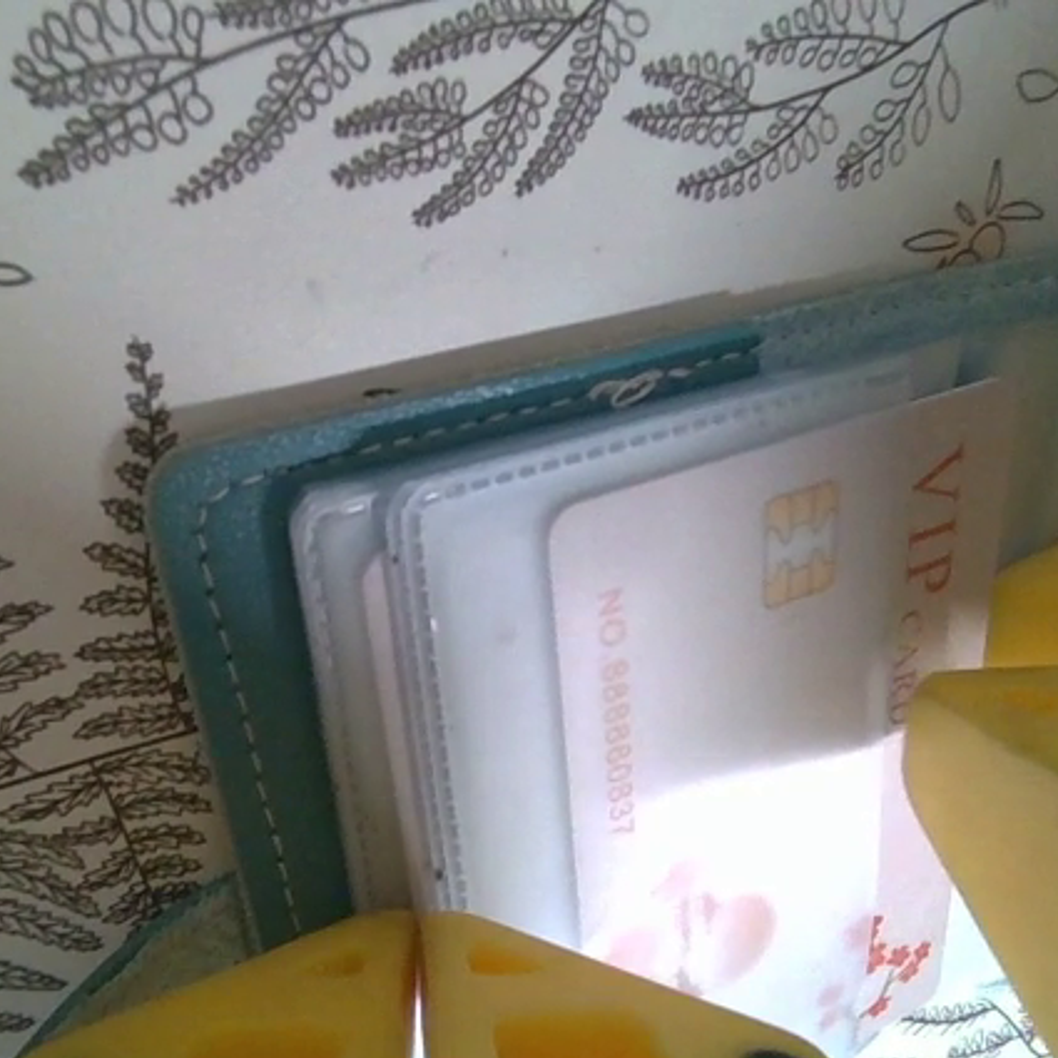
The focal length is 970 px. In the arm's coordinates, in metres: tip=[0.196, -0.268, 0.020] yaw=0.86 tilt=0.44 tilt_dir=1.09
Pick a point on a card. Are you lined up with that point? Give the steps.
Card: pixel (765, 675)
Where the gripper would land: (384, 904)
Gap right in the picture: about 0.038 m
Gap up in the picture: about 0.023 m
Picture right, in the arm's axes = (cos(yaw), sin(yaw)) = (cos(0.86), sin(0.86)) = (0.652, 0.758)
Picture up, in the arm's axes = (-sin(yaw), cos(yaw)) = (-0.758, 0.652)
Move = gap right * picture right + gap up * picture up = 0.038 * (0.652, 0.758) + 0.023 * (-0.758, 0.652) = (0.007, 0.044) m
Goal = tip + move = (0.196, -0.268) + (0.007, 0.044) = (0.203, -0.224) m
Length of the move = sqrt(0.007^2 + 0.044^2) = 0.045 m
Lined up (within 0.02 m)? 0.045 >= 0.02, so no
